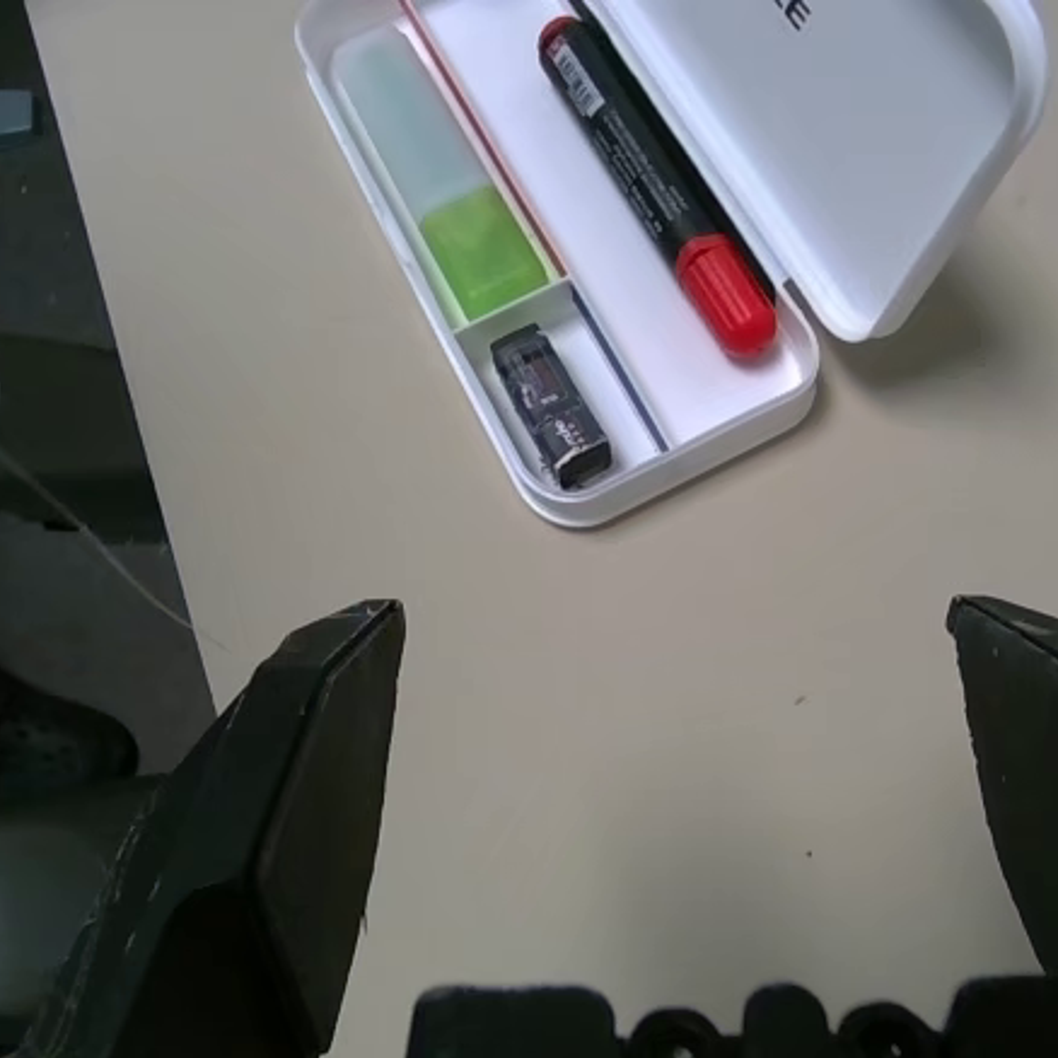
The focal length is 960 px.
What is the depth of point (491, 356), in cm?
26.3
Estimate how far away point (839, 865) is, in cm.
21.7
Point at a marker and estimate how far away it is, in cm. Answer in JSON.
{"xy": [663, 187], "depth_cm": 26.3}
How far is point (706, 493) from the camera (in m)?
0.250
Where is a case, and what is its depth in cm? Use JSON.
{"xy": [851, 131], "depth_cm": 23.0}
